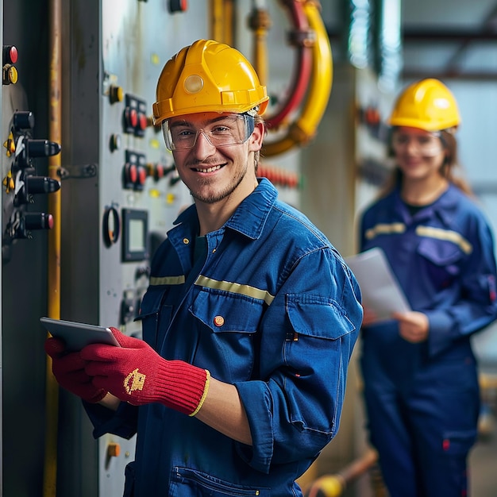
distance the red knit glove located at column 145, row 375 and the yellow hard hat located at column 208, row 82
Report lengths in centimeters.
The segment joining the red knit glove located at column 145, row 375 and the yellow hard hat located at column 208, row 82 has a length of 54cm.
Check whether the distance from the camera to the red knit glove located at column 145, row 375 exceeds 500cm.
No
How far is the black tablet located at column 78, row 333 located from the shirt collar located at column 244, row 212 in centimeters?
The actual distance between the black tablet located at column 78, row 333 and the shirt collar located at column 244, row 212 is close to 36cm.
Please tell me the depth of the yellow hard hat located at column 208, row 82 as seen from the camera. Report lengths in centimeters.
Measured from the camera, the yellow hard hat located at column 208, row 82 is 204cm away.
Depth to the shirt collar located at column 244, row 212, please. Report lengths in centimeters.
Seen from the camera, the shirt collar located at column 244, row 212 lies at a depth of 205cm.
